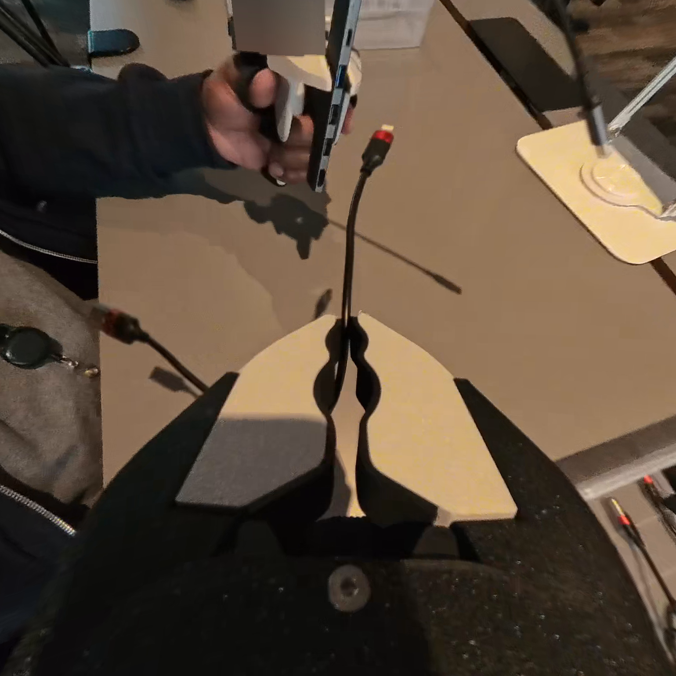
Could you check which is nearer to the camera, the point at x=262, y=133 or the hub near x=336, y=101? Answer in a sentence. -> Of the point at x=262, y=133 and the hub near x=336, y=101, nearest the camera position is the hub near x=336, y=101.
Check whether the distance from the camera to the point at x=619, y=127 is below 1100 millimeters. -> yes
Estimate how far from the lens the point at x=449, y=465 is. A rough figure will do. Tell me briefly. -> The depth of the point at x=449, y=465 is 72 millimeters.
depth of the point at x=666, y=364
A rough figure will do. Answer in a sentence. -> Judging by eye, the point at x=666, y=364 is 341 millimeters from the camera.
Can you tell if the point at x=369, y=349 is closer to the camera than the point at x=9, y=534? -> yes
